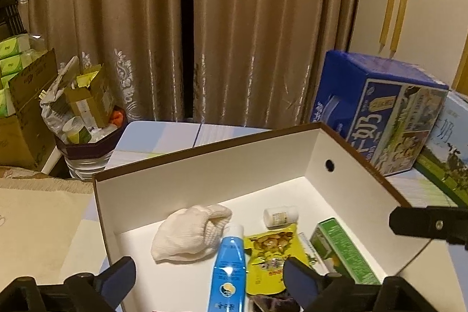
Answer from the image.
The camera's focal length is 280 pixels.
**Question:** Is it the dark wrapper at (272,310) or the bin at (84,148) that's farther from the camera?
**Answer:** bin

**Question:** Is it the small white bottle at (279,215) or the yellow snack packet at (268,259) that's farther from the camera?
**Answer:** small white bottle

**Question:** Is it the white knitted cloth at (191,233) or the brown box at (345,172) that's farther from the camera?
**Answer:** brown box

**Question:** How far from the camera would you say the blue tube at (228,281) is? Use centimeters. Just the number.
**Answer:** 32.0

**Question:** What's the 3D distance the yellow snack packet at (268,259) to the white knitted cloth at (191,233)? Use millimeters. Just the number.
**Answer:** 99

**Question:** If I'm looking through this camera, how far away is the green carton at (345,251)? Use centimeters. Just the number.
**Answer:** 30.2

